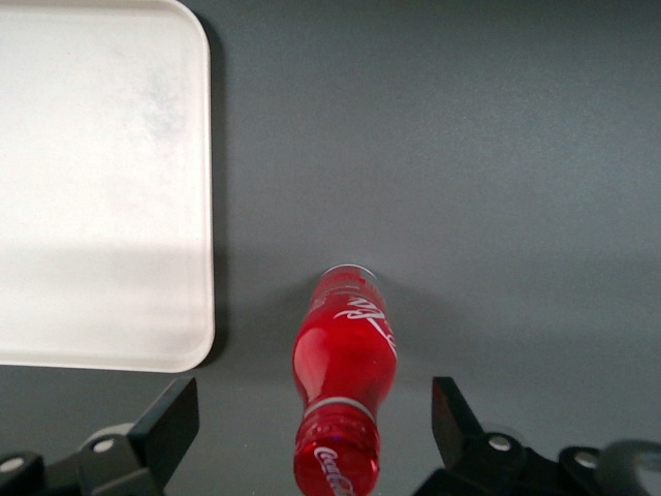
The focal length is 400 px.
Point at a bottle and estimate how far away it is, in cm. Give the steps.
Pixel: (343, 350)
Edges: (294, 380), (394, 380)
Apparent span = 394 - 294 = 100 px
Real span ≈ 4.3 cm
Depth = focal length · real span / apparent span = 400 · 4.3 / 100 = 17.2 cm
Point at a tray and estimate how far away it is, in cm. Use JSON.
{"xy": [102, 187], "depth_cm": 29.2}
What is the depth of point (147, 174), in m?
0.290
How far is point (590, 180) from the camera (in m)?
0.282
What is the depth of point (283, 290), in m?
0.302
